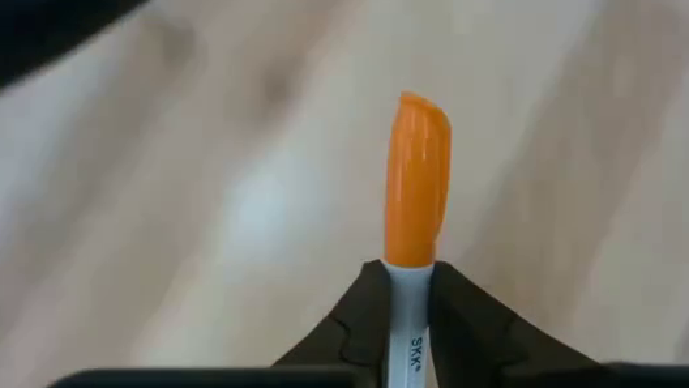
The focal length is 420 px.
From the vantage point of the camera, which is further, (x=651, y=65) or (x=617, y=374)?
(x=651, y=65)

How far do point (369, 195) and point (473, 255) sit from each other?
4.5 cm

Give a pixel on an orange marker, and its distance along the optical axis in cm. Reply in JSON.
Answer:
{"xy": [416, 179], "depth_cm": 8.7}

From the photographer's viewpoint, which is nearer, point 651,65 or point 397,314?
point 397,314

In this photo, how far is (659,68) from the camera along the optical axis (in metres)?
0.161

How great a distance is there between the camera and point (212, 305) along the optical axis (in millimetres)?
157

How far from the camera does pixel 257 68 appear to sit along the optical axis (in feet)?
0.552

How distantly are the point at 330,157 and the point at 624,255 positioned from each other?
0.386 ft

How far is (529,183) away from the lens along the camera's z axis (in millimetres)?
157

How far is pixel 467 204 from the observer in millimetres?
157

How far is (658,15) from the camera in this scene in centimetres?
16.4

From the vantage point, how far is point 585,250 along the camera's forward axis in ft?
0.502

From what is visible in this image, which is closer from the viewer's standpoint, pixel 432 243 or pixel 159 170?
pixel 432 243

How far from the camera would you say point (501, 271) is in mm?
153

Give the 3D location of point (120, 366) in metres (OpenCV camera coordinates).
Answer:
(-0.081, 0.062, 0.155)

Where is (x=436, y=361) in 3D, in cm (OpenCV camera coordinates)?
(2.1, 3.7, 9.2)

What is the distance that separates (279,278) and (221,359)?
3.6 cm
